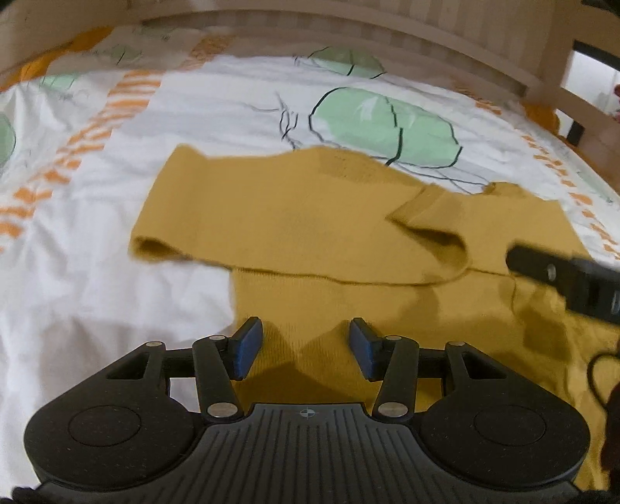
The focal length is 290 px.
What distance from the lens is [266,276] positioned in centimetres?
16.4

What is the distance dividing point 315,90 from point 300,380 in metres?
0.43

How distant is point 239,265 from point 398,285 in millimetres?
98

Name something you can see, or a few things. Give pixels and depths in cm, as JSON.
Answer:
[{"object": "sleeve", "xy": [426, 240], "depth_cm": 20.1}, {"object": "mustard-yellow knit garment", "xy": [310, 217], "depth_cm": 20.3}]

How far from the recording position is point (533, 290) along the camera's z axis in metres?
0.18

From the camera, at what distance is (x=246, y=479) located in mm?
40

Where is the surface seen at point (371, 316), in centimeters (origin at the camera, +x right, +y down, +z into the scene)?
(3.6, 3.2, 15.4)

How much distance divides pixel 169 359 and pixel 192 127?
0.30 m

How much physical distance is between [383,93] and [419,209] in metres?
0.40

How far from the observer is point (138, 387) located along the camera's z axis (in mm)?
63

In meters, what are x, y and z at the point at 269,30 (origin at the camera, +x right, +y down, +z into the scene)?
(-0.135, -0.827, 0.794)

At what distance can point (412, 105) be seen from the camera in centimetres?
42.4

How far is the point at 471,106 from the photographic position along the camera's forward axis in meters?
0.54

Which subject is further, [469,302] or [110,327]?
[469,302]

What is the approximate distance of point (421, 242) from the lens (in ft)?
0.66

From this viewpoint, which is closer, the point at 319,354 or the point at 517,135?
the point at 319,354

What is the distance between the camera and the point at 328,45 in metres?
0.72
